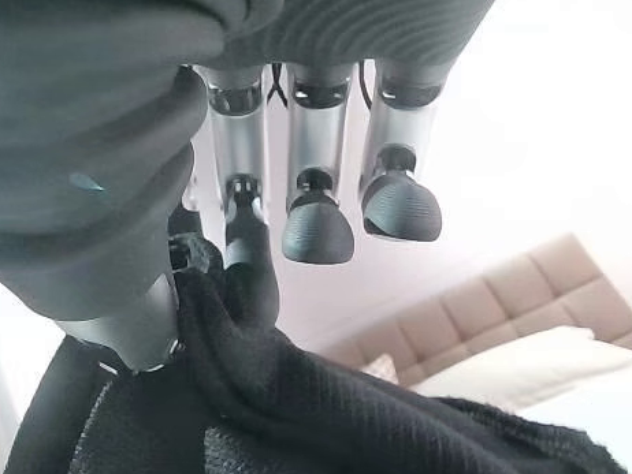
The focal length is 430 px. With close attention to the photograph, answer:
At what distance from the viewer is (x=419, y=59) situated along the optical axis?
0.385ft

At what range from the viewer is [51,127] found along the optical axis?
0.187 ft

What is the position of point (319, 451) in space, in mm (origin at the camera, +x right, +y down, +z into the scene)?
(1, 40, 79)

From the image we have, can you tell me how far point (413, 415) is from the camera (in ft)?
0.263

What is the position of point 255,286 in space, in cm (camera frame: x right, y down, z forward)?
(-1.8, 1.4, 12.3)

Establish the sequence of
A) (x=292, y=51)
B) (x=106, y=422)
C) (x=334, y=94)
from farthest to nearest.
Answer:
(x=334, y=94) → (x=292, y=51) → (x=106, y=422)

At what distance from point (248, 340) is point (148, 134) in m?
0.051

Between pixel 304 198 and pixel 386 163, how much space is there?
1.20 inches

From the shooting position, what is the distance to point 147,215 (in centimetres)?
7.4

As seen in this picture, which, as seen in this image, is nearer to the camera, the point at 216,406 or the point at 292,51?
the point at 216,406

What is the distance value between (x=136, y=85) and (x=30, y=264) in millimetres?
34

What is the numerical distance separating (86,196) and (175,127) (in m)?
0.018

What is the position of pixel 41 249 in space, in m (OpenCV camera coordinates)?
(-0.045, 0.002, 0.066)

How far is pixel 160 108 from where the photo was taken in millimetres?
67

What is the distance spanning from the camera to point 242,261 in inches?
5.21

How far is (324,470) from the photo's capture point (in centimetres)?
7.8

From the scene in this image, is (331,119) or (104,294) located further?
(331,119)

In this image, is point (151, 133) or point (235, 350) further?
point (235, 350)

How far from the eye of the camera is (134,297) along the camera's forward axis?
0.259ft

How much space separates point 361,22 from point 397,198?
5.7 cm

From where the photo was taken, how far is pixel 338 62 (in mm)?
117

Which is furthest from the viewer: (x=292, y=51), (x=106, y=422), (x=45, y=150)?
(x=292, y=51)
